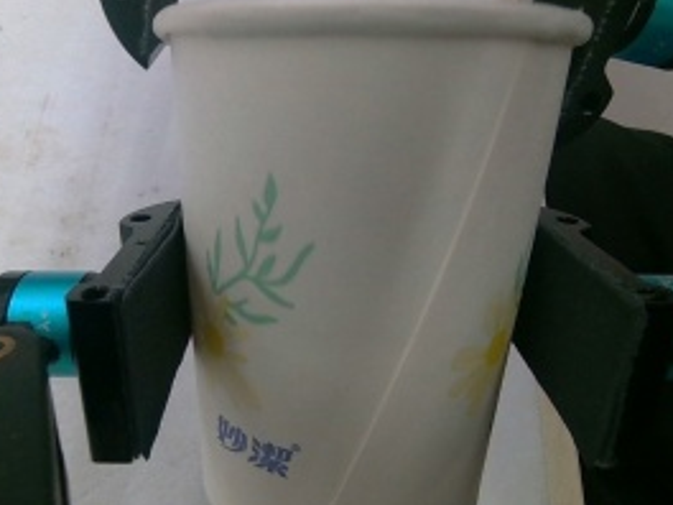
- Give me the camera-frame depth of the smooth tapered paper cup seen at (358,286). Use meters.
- Estimated at 0.066m.
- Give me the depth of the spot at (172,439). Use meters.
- Estimated at 0.148m.
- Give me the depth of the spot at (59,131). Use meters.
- Estimated at 0.180m.
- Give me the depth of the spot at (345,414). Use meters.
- Estimated at 0.072m.
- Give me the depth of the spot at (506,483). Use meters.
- Estimated at 0.154m.
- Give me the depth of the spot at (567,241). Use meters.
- Estimated at 0.083m.
